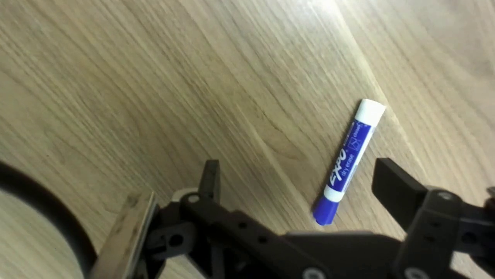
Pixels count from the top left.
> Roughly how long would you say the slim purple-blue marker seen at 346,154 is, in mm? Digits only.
125
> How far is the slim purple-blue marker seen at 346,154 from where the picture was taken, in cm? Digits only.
24.5
